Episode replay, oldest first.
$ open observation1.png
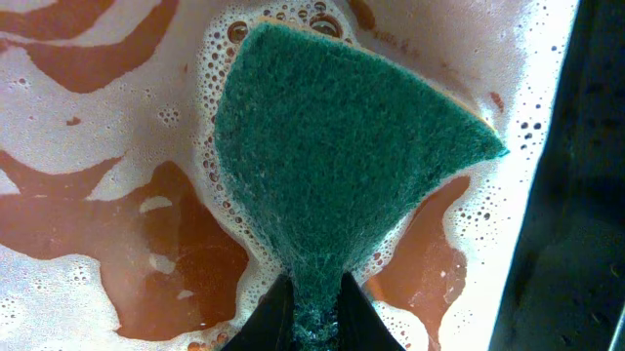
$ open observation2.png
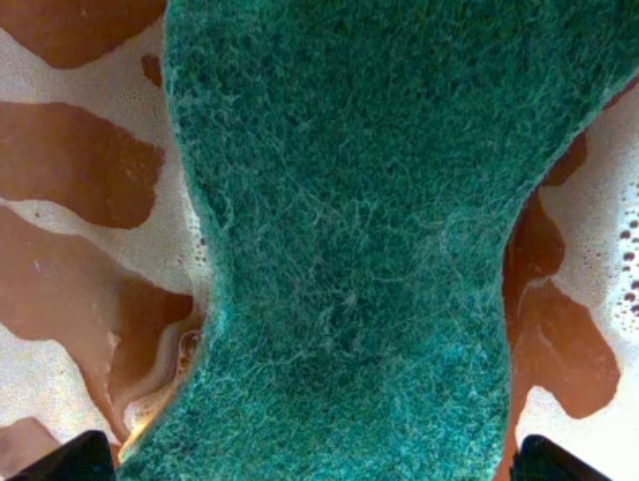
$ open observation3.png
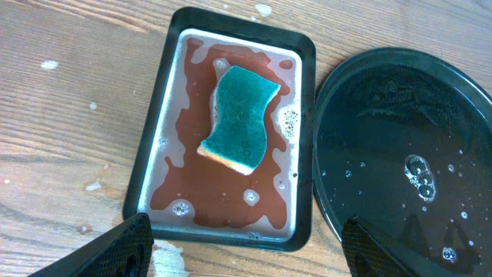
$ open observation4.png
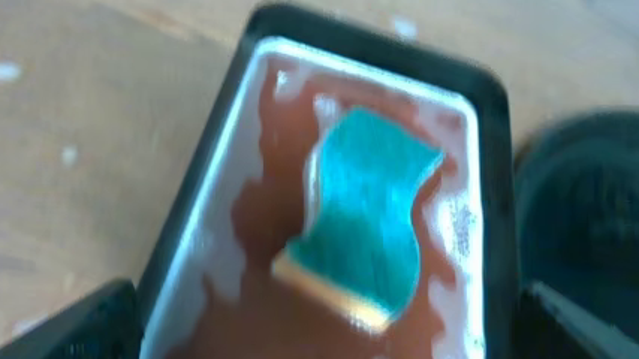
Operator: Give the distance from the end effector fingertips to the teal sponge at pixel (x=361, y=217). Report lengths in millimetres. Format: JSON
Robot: {"estimate_mm": 170}
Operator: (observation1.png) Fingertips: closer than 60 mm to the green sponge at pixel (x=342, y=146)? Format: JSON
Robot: {"estimate": true}
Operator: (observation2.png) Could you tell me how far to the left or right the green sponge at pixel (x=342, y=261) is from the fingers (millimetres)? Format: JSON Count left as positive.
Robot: {"left_mm": -5}
